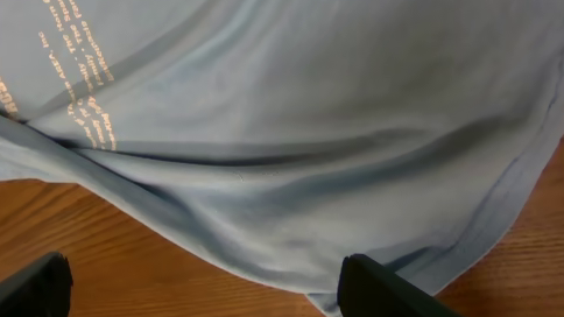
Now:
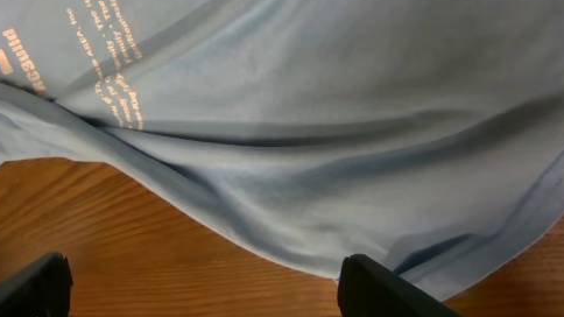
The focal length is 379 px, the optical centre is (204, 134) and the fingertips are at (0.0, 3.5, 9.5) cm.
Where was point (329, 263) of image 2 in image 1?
[300, 278]
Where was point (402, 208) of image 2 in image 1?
[367, 223]
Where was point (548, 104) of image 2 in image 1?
[491, 123]
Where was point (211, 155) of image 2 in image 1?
[183, 175]
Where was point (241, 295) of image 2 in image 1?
[217, 313]
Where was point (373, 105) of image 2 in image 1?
[337, 125]
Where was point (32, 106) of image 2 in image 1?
[3, 128]
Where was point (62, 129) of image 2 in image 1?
[34, 151]
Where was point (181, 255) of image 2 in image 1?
[155, 275]
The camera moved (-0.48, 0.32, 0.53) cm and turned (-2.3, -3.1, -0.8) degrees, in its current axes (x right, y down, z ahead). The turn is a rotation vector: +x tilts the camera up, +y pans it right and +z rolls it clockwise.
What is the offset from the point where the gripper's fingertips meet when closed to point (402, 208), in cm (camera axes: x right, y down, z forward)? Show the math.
In image 1: (367, 223)
Lens distortion: small
With the camera's turn undone = (367, 223) rotated by (2.3, 3.1, 0.8) degrees = (389, 212)
Parallax in x = 389 − 402 = -13 px
Pixels from centre = 389 − 204 = 185 px
Depth = (focal length × move right − pixels from centre × move ahead) ÷ parallax = (379 × (-0.48) − 185 × 0.53) ÷ (-13) = (-181.92 − 98.05) ÷ (-13) = -279.97 ÷ (-13) = 21.5 cm
Right of the camera ≈ 11.4 cm
Down from the camera ≈ 4.2 cm
From the fingertips = (right, down, depth) − fingertips = (11.4, 4.2, 21.5) − (0.0, 3.5, 9.5) = (11.4, 0.7, 12.0) cm
Between the fingers? no
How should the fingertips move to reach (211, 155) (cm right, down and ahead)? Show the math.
In image 1: (183, 175)
Lens distortion: small
With the camera's turn undone = (183, 175) rotated by (2.3, 3.1, 0.8) degrees = (203, 159)
Parallax in x = 203 − 211 = -8 px, too small to triangulate
Depth by eye ≈ 25.4 cm
Right of the camera = (x − centre x) × depth ÷ focal length = (211 − 204) × 25.4 ÷ 379 = 0.5 cm
Down from the camera = (y − centre y) × depth ÷ focal length = (155 − 134) × 25.4 ÷ 379 = 1.4 cm
From the fingertips = (right, down, depth) − fingertips = (0.5, 1.4, 25.4) − (0.0, 3.5, 9.5) = (0.5, -2.1, 15.9) cm
Between the fingers? no
